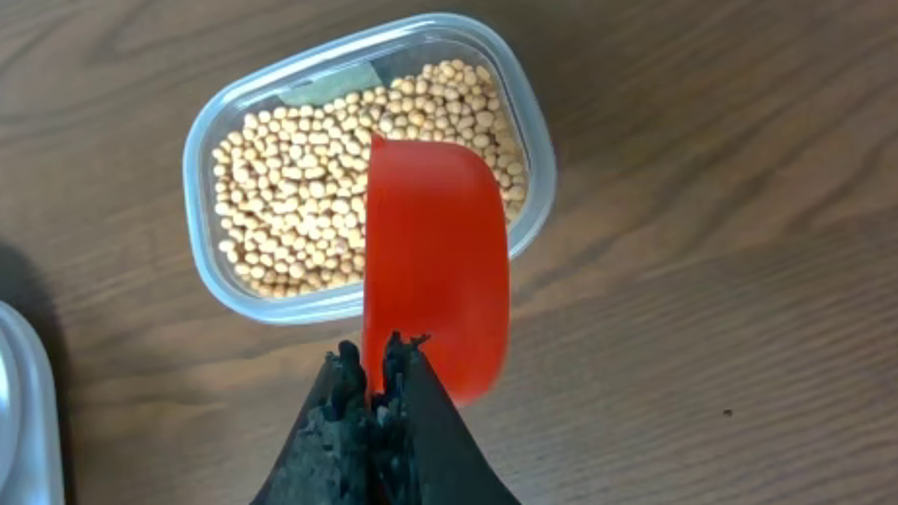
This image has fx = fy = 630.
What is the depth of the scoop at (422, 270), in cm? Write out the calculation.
Actual span ≈ 2.7 cm
Endpoints: (366, 268), (508, 274)
Span in pixels = √((508 - 366)² + (274 - 268)²) = 142 px
Distance = focal length × actual span / span in pixels = 630 × 2.7 / 142 = 12.0 cm
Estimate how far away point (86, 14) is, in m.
0.442
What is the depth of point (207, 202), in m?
0.291
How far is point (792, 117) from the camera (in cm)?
29.1
